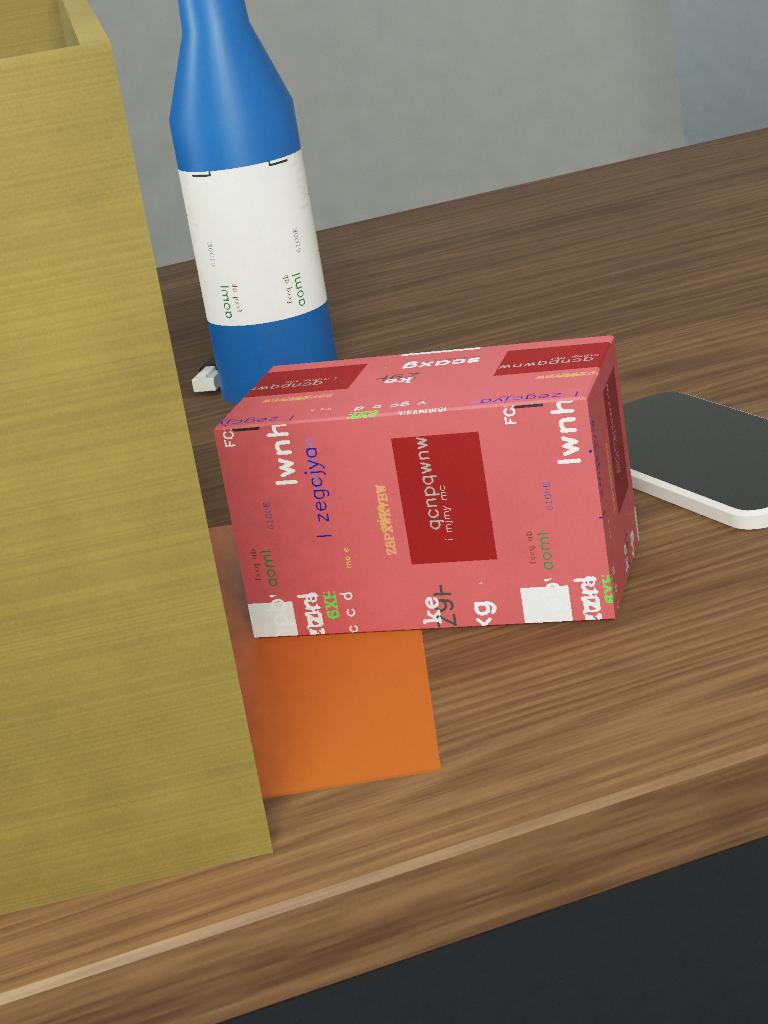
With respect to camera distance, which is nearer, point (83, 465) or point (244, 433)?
point (83, 465)

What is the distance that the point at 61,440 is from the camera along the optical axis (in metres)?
0.499

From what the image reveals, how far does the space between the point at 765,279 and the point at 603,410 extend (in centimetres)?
41.0

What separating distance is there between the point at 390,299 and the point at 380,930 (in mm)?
643

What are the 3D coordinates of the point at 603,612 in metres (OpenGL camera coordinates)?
(0.072, -0.033, -0.654)

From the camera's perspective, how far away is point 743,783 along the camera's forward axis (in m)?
0.558

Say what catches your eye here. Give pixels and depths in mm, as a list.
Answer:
- box (432, 490): 652 mm

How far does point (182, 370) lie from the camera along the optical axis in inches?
41.45

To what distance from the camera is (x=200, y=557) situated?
51.5 centimetres

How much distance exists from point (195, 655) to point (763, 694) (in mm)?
175

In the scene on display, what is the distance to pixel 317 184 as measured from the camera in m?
4.075

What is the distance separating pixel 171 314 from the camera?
3.874 ft

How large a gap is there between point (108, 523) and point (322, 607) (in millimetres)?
178

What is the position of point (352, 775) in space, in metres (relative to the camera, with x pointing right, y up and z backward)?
(-0.009, -0.077, -0.579)

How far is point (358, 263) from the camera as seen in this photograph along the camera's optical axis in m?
1.231

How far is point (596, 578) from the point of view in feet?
2.132

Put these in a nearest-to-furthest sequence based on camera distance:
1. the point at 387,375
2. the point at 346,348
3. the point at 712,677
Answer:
1. the point at 712,677
2. the point at 387,375
3. the point at 346,348

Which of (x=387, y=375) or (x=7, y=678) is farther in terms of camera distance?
(x=387, y=375)
